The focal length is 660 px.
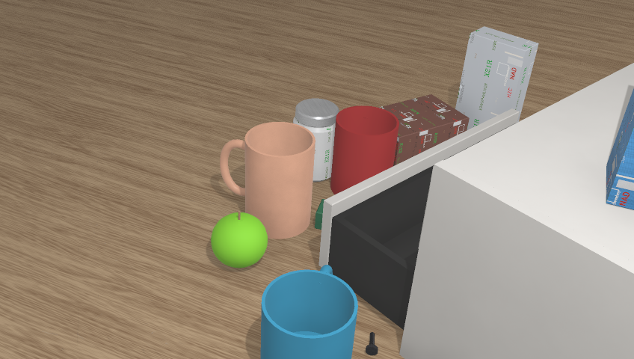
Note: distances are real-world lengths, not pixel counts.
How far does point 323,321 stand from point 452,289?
5.75 inches

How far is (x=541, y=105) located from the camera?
111.1 centimetres

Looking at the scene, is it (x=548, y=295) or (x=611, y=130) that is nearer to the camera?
(x=548, y=295)

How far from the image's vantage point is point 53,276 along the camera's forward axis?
700 millimetres

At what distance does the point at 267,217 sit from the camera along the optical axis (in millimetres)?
758

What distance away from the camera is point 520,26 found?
1.427 m

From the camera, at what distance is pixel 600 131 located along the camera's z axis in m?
0.580

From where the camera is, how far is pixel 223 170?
791 mm

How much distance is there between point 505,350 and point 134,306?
14.37 inches

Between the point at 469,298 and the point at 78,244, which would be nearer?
the point at 469,298

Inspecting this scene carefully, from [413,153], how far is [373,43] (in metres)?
0.480

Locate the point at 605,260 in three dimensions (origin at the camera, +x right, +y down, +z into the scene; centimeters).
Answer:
(18.9, 5.3, 43.2)

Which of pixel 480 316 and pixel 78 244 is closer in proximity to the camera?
pixel 480 316

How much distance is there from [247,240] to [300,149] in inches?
5.71

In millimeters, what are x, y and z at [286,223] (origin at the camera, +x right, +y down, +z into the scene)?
(-35, 51, 763)

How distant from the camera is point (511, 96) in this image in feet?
2.876

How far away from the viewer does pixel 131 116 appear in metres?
0.998
